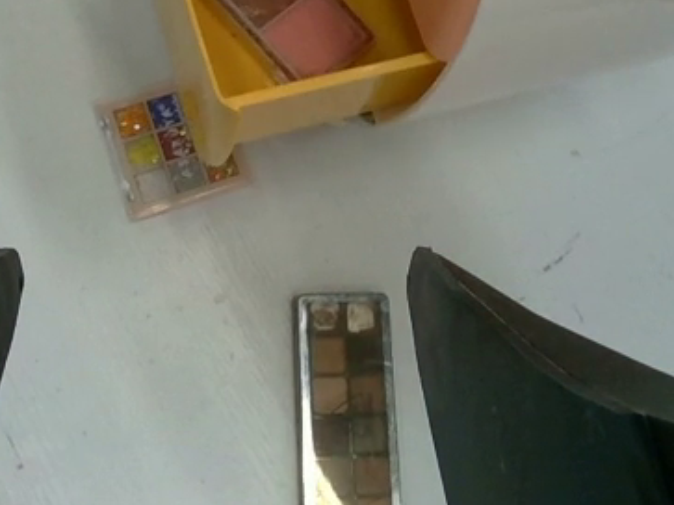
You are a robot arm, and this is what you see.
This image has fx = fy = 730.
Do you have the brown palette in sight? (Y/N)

Y

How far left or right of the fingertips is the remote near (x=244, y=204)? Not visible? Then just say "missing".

missing

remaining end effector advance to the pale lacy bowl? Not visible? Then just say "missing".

missing

